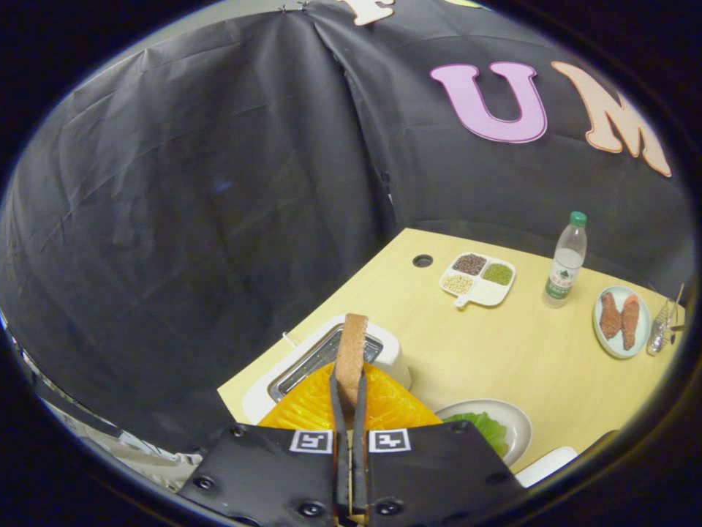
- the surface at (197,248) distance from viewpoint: 58.5 centimetres.
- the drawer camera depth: Drawer not visible.
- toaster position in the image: (389,350)
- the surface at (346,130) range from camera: 71.1 centimetres.
